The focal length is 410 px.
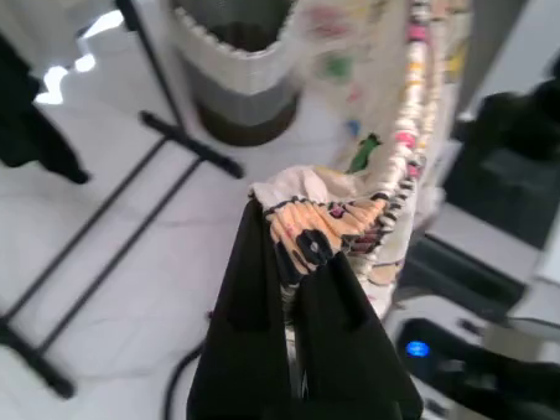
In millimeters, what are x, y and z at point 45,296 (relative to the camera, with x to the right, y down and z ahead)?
(-620, 230, 1007)

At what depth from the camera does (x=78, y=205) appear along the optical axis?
1121 millimetres

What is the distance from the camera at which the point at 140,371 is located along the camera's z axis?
0.926m

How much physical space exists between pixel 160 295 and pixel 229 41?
78.0 centimetres

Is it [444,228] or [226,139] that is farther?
[226,139]

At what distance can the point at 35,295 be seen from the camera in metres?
1.010

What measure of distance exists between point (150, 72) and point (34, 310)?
2.714 feet

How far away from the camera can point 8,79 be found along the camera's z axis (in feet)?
1.845

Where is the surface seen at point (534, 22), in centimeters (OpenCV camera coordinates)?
(49.2, -36.3, 82.7)

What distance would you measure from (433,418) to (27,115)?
0.721 m

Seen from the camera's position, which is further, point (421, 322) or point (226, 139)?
point (226, 139)

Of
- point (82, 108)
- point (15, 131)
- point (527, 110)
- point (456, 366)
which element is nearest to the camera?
point (456, 366)

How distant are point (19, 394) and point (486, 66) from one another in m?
1.560

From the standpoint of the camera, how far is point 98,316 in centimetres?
98.3

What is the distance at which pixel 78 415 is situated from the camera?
884 mm

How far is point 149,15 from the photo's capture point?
144.6cm

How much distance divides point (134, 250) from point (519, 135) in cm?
88.8

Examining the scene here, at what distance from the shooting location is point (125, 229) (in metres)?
1.084

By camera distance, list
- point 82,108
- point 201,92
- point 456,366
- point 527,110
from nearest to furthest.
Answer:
1. point 456,366
2. point 527,110
3. point 201,92
4. point 82,108

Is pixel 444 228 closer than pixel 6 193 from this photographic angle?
Yes

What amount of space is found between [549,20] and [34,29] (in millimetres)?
1333

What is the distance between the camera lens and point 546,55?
86.6cm

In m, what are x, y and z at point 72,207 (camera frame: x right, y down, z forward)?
(-0.602, -0.007, 1.120)
